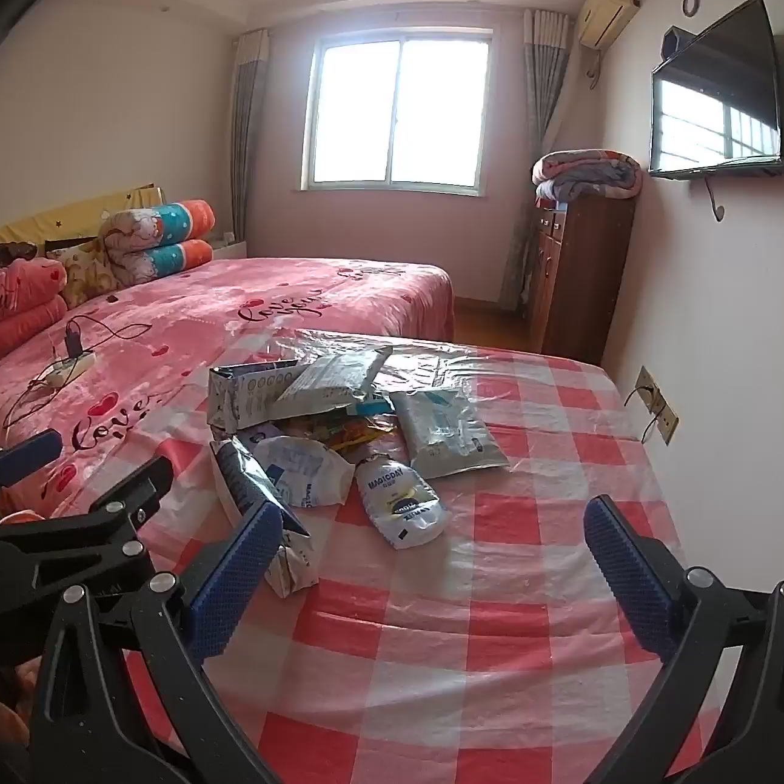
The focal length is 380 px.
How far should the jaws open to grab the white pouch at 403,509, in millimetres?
54
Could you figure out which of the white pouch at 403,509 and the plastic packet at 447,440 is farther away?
plastic packet
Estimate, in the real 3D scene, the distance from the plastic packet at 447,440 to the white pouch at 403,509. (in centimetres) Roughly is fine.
9
